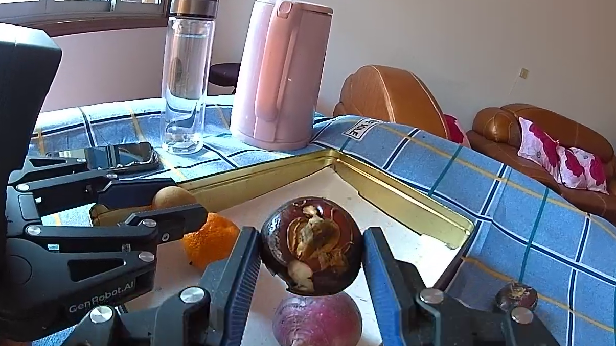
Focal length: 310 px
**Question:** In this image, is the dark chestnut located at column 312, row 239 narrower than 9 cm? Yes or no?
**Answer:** Yes.

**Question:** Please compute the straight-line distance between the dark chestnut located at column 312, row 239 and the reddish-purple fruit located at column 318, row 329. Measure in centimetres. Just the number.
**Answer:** 7.4

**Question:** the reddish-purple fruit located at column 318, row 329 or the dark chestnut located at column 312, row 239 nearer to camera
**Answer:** dark chestnut

